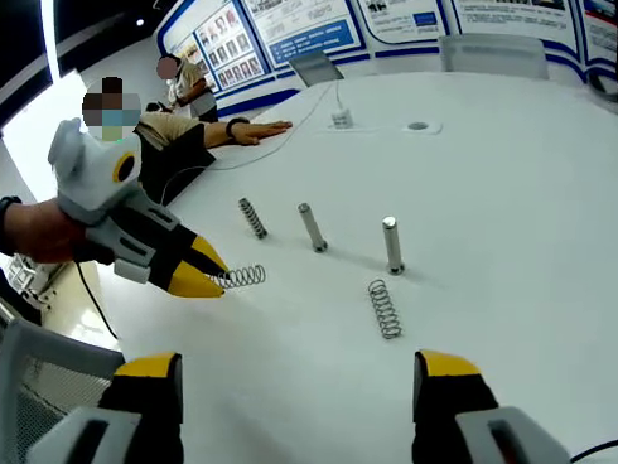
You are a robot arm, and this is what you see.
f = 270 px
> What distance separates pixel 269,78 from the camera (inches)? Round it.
Close to 105in.
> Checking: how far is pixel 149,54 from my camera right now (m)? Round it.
Pixel 149,54 sits about 3.19m away.
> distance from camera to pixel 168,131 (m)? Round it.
It's roughly 0.72m from the lens.
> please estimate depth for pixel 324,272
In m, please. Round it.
It's about 0.26m away.
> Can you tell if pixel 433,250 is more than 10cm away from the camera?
yes
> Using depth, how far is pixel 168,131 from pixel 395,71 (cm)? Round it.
It comes to 194cm.
